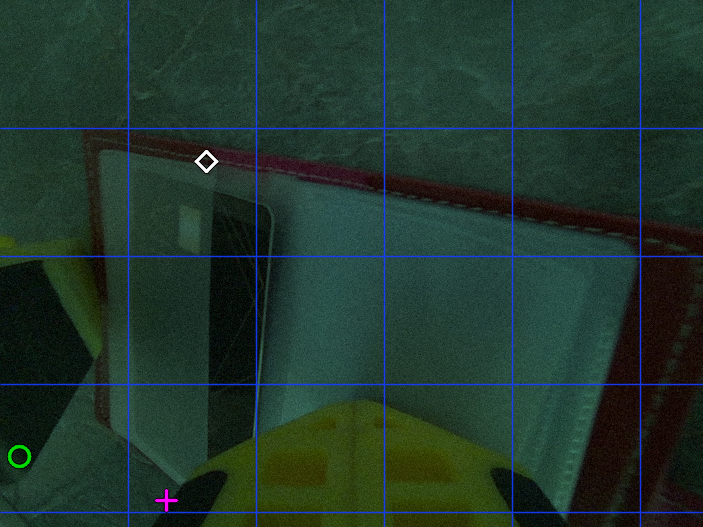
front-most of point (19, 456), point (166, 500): Point (19, 456)
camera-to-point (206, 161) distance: 10.8 cm
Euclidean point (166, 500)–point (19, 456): 6.5 cm
